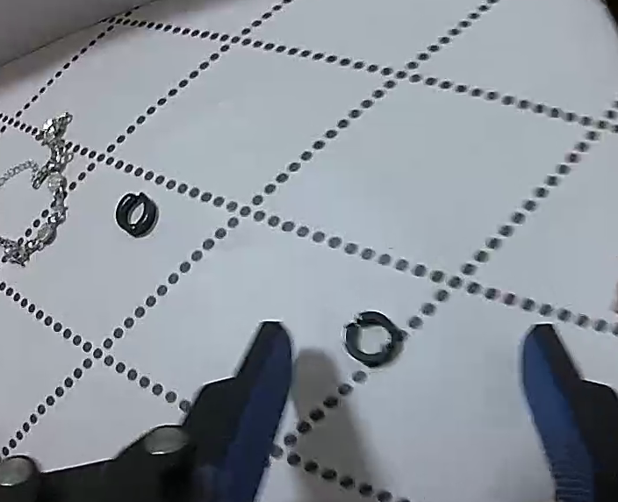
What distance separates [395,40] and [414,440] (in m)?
0.12

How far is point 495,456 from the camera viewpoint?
117mm

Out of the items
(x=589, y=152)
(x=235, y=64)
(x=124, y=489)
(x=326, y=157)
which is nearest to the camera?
(x=124, y=489)

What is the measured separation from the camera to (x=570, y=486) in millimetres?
75

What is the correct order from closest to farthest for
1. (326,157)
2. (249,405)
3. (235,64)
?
(249,405), (326,157), (235,64)

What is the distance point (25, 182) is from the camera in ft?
0.61

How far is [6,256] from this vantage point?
0.583 feet

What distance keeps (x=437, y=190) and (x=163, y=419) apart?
9.9 centimetres

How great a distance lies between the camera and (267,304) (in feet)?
0.48

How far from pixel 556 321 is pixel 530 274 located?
14mm

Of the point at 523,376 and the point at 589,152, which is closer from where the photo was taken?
the point at 523,376

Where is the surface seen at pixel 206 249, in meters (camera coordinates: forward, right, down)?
(0.156, -0.030, 0.000)

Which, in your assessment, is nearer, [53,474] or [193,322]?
[53,474]

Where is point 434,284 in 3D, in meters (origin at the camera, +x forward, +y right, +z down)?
(0.135, 0.031, 0.009)

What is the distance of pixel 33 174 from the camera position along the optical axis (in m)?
0.19

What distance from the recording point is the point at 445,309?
132 millimetres

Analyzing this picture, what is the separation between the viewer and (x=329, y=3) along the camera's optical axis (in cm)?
17.7

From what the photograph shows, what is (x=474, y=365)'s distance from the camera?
0.413ft

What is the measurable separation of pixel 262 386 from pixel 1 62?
0.703ft

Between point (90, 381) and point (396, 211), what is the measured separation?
104 mm

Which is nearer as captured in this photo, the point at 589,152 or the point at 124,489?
the point at 124,489

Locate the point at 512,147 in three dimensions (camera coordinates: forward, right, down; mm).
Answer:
(141, 56, -28)

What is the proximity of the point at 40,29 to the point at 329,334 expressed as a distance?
18.3cm
